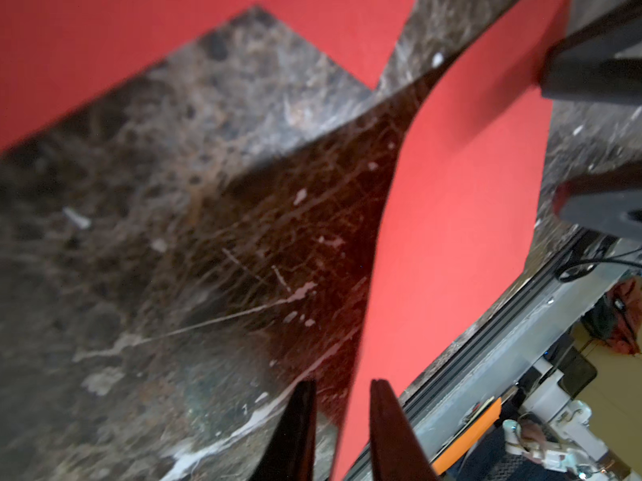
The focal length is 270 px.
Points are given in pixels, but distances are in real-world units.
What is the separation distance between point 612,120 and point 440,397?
0.252 metres

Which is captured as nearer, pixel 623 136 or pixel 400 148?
pixel 400 148

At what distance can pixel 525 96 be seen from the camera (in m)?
0.094

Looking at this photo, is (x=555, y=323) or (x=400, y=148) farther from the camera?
(x=555, y=323)

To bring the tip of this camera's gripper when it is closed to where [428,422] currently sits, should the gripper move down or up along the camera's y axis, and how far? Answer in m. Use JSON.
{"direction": "down", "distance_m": 0.141}

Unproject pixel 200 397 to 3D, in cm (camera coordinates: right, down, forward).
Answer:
(-4.0, 5.0, 9.4)

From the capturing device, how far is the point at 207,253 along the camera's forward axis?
6.8 centimetres

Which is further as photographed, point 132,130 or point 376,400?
point 376,400

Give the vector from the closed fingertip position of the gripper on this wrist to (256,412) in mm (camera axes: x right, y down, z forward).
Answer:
(-35, 18, 21)

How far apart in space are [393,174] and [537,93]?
0.227 ft

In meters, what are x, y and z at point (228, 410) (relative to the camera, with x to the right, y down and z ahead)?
(-0.035, 0.061, 0.106)

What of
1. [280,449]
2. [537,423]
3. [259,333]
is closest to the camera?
[280,449]

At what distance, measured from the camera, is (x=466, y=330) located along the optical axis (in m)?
0.209

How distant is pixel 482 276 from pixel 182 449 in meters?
0.172

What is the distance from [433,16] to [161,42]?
0.196 ft

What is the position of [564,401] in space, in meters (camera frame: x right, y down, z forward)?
(0.715, 0.442, 0.731)

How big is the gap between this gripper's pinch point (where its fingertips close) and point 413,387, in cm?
15.0

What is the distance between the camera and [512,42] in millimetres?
78

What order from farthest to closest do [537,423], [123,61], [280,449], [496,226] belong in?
[537,423], [496,226], [280,449], [123,61]

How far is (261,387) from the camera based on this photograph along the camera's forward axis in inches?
4.29

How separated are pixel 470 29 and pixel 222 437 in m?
0.158

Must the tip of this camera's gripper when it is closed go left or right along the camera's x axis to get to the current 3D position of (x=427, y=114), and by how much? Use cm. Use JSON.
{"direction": "right", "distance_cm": 2.4}

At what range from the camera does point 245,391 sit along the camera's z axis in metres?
0.105

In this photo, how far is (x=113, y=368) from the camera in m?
0.073

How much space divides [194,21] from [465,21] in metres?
0.066

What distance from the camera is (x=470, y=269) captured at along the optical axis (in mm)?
149

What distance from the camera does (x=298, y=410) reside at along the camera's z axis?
78 mm
